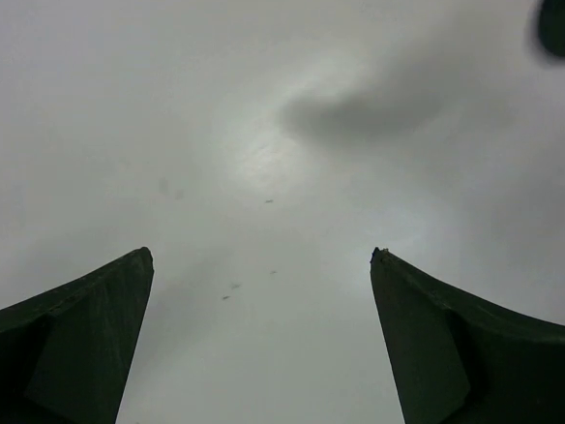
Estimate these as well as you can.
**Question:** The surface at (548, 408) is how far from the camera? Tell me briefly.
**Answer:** The distance from the camera to the surface at (548, 408) is 58 millimetres.

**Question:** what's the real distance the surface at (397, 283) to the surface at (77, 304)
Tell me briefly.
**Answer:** Going straight from the surface at (397, 283) to the surface at (77, 304) covers 91 millimetres.

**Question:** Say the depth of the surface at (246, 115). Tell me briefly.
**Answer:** Looking through the camera, the surface at (246, 115) is about 362 millimetres away.

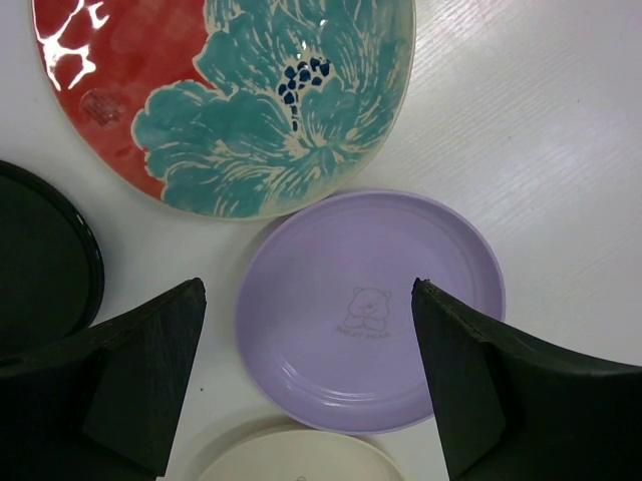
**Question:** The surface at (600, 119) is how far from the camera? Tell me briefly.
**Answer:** The distance from the camera to the surface at (600, 119) is 275 millimetres.

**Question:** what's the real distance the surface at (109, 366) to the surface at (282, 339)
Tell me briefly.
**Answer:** Going straight from the surface at (109, 366) to the surface at (282, 339) covers 234 millimetres.

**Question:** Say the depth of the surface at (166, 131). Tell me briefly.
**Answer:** Looking through the camera, the surface at (166, 131) is about 247 millimetres away.

